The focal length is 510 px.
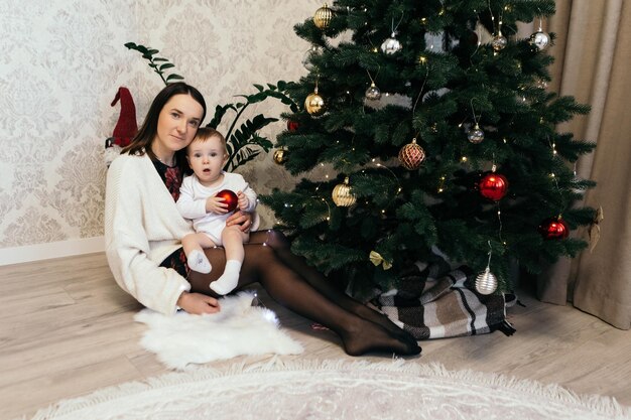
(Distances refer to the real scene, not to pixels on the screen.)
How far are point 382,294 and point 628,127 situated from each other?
3.60 ft

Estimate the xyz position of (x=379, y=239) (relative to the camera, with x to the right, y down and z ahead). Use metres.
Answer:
(0.24, 0.11, 1.87)

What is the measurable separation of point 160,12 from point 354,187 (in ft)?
5.48

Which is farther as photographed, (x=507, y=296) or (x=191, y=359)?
(x=507, y=296)

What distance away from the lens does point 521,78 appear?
166 centimetres

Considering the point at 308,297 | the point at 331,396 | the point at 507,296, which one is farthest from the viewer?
the point at 507,296

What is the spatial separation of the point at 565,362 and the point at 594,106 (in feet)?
3.25

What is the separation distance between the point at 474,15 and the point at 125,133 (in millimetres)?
1573

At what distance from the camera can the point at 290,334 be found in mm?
1762

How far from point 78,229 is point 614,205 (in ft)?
8.15

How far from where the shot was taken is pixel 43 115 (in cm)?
246

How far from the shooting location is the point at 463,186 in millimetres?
2057

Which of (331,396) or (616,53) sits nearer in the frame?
(331,396)

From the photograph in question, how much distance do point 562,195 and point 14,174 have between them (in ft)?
7.84

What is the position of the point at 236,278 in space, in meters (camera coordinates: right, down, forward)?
(-0.28, 0.24, 1.79)

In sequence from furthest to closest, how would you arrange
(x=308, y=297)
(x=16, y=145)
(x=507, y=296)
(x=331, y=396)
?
(x=16, y=145) → (x=507, y=296) → (x=308, y=297) → (x=331, y=396)

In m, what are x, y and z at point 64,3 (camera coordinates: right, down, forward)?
(-1.20, -0.98, 2.41)

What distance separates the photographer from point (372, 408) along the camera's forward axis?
1.32 metres

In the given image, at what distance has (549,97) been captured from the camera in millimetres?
1769

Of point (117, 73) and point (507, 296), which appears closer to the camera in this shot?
point (507, 296)

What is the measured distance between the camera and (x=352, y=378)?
1458 millimetres

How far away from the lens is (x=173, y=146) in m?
1.93

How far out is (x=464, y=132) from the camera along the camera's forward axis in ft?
5.66
